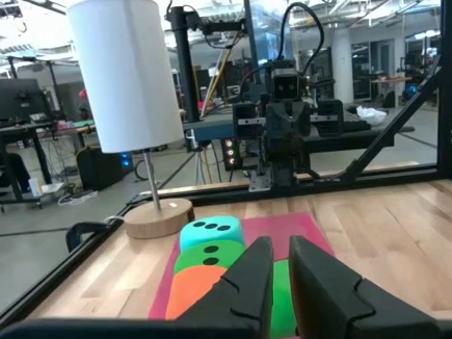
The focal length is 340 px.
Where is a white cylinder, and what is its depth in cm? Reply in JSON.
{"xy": [116, 25], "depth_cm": 52.8}
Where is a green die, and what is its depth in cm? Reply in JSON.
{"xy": [216, 253], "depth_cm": 32.6}
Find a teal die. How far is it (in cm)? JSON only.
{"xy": [220, 227], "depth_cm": 40.4}
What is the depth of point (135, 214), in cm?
67.9
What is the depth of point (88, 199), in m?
4.187
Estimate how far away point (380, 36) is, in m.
4.579
